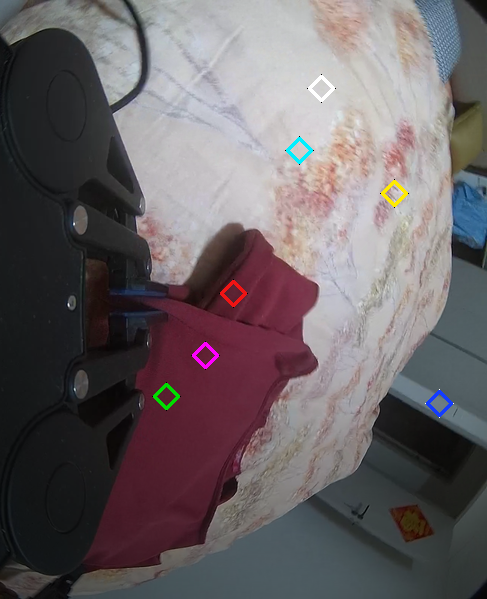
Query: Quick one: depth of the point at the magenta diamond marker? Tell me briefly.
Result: Roughly 201 mm.
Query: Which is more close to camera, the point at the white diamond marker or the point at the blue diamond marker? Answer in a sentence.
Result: I'd say the point at the white diamond marker.
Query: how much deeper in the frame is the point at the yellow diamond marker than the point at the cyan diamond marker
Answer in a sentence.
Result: The gap is 188 mm.
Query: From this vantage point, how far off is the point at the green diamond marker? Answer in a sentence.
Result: I'd estimate 182 mm.
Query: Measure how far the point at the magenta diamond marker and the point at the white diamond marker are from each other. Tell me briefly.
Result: Somewhere around 257 mm.
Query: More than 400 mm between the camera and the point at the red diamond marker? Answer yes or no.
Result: no
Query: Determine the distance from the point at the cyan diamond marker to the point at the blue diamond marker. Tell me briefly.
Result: Around 2823 mm.
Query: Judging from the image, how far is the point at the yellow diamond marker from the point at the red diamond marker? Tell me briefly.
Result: Roughly 397 mm in a straight line.
